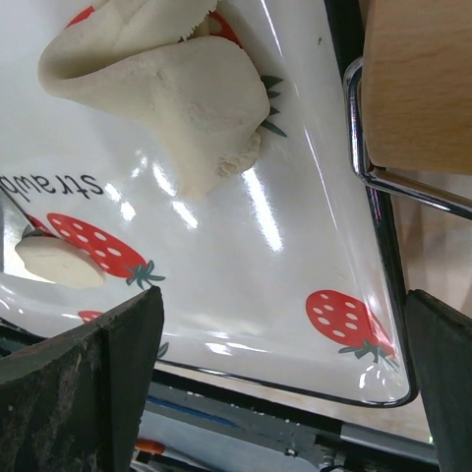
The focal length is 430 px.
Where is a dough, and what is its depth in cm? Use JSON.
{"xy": [56, 261], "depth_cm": 24.2}
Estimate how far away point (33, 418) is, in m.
0.07
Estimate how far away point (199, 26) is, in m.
0.10
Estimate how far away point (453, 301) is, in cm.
17.1
